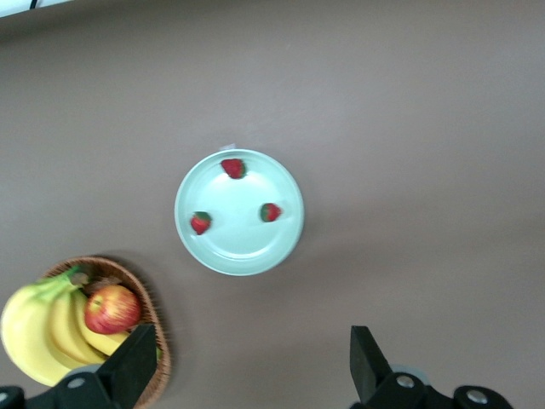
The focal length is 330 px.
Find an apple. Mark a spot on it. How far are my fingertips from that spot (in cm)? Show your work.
Where the fingertips would meet: pixel (254, 333), depth ≈ 16.4 cm
Apple: pixel (112, 308), depth ≈ 48.8 cm
Ahead = object depth - fingertip depth = 48.8 - 16.4 = 32.4 cm
Right of the fingertips ≈ -23.1 cm
Down from the fingertips ≈ 8.8 cm
Straight-line distance = √(ahead² + right² + down²) = √(32.4² + (-23.1)² + 8.8²) = 40.8 cm
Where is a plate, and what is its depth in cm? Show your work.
Location: (241, 244)
Edges: (174, 212), (303, 212)
Apparent span = 303 - 174 = 129 px
Real span ≈ 20.0 cm
Distance from the camera = focal length × real span / apparent span = 330 × 20.0 / 129 = 51.2 cm
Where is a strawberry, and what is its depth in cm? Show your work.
Location: (233, 166)
Edges: (224, 168), (245, 168)
Apparent span = 245 - 224 = 21 px
Real span ≈ 3.2 cm
Distance from the camera = focal length × real span / apparent span = 330 × 3.2 / 21 = 50.3 cm
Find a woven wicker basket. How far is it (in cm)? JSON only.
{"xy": [108, 272], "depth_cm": 53.4}
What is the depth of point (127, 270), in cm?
52.1
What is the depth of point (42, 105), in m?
0.525
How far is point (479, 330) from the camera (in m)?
0.551
